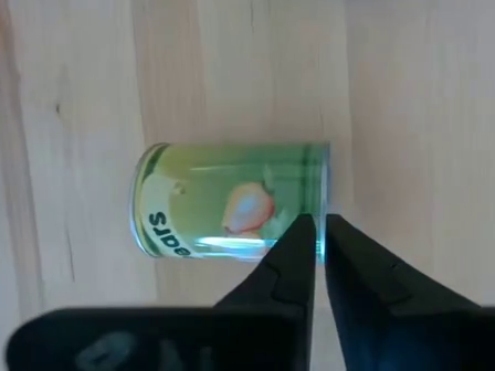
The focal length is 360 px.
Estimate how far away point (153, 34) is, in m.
0.240
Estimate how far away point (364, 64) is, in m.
0.219
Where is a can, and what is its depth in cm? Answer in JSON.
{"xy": [222, 194], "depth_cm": 16.5}
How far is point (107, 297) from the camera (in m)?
0.266
